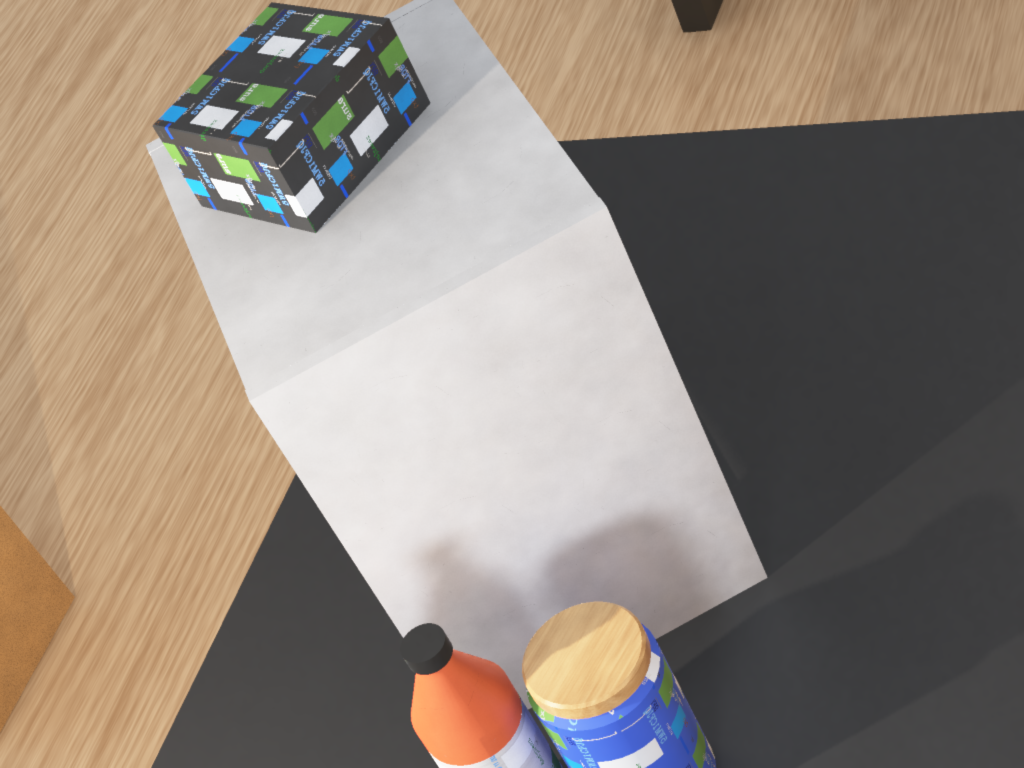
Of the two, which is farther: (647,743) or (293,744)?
(293,744)

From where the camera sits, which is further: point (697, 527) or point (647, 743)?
point (697, 527)

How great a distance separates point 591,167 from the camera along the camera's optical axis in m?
1.853

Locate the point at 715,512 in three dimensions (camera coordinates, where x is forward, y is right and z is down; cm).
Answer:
(138.7, 14.1, 8.9)

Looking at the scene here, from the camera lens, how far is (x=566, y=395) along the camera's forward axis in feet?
4.196

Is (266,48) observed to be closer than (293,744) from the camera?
Yes

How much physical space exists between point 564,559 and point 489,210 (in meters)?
0.262

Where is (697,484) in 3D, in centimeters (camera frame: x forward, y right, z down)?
(136.5, 12.7, 6.9)

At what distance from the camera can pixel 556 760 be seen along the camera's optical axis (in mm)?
1323

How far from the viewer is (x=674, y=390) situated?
4.291 feet

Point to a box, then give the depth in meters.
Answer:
(293,115), 1.259 meters

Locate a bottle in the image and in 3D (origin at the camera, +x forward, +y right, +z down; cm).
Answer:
[469, 708], at (124.0, -2.6, 20.2)

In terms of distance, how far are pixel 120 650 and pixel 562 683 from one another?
4.655 feet

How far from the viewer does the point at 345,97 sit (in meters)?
1.286

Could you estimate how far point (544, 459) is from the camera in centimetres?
130.4

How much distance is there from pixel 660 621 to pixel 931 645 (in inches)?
7.67

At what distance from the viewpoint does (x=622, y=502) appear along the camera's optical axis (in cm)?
135.1

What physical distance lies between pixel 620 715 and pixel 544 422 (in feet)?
0.633

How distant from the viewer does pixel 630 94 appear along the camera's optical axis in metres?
2.986
